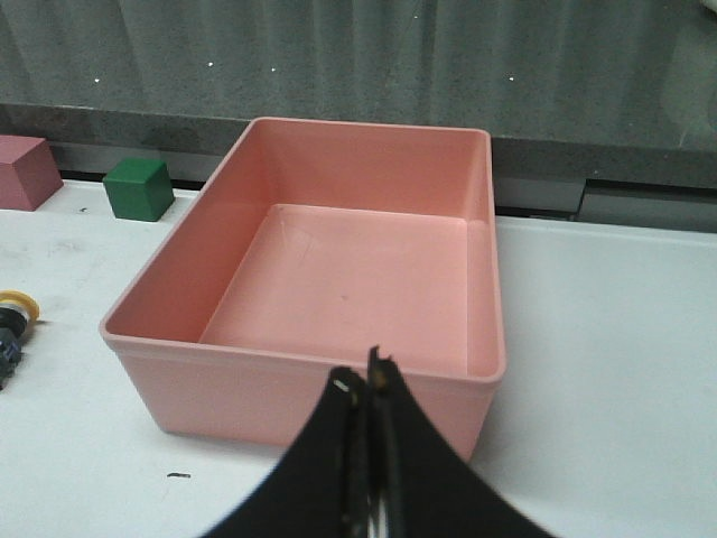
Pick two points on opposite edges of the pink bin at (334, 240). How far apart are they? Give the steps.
Actual span ≈ 23.7 cm
Opposite edges: (142, 270), (498, 295)
Span in pixels = √((498 - 142)² + (295 - 270)²) = 357 px
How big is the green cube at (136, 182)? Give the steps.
Actual span ≈ 7.0 cm
Opposite edges: (130, 158), (147, 220)
Span in pixels = √((147 - 130)² + (220 - 158)²) = 64 px
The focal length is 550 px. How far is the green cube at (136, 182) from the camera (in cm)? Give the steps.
Depth = focal length · actual span / span in pixels = 550 · 7.0 / 64 = 60.2 cm
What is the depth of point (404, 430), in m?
0.085
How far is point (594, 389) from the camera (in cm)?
42.0
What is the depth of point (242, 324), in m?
0.470
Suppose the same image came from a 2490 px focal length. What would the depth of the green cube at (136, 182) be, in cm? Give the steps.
Depth = focal length · actual span / span in pixels = 2490 · 7.0 / 64 = 272.3 cm
